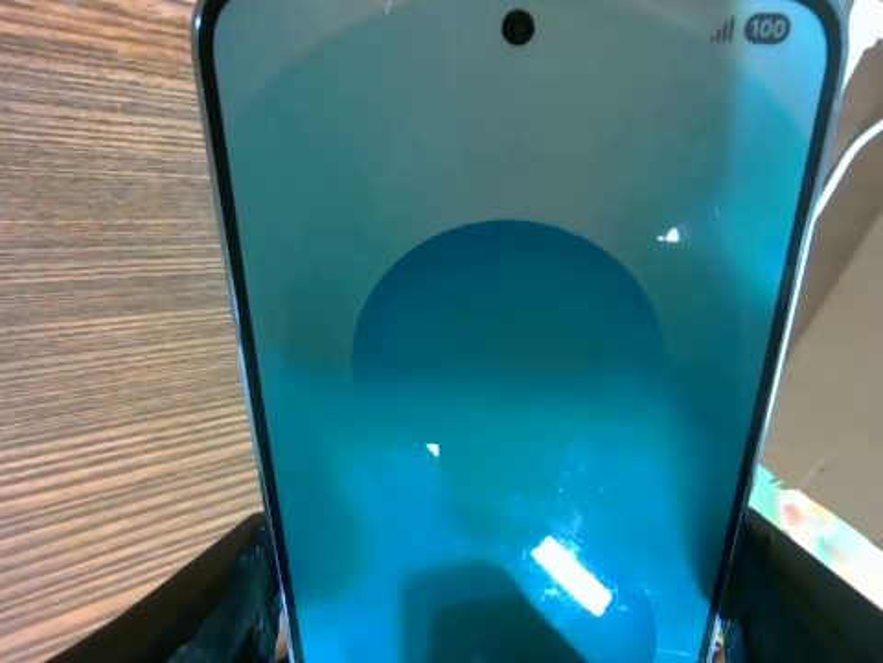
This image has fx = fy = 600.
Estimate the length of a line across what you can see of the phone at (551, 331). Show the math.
Actual size ≈ 7.3 cm
Edges: (238, 331), (784, 331)
Size in the image = 784 − 238 = 546 px
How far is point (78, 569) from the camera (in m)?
0.231
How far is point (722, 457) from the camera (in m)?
0.086
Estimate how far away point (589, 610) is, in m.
0.097
